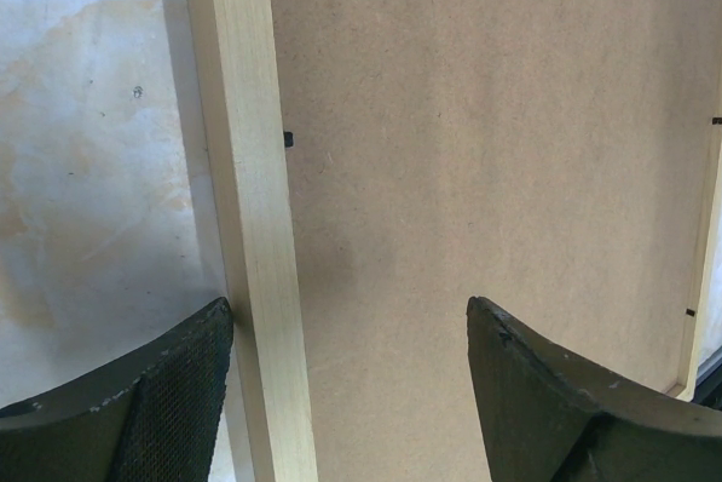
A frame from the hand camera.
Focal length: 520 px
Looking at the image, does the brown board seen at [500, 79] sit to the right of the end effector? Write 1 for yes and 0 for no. 1
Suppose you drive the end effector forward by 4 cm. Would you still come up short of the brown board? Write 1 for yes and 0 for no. 1
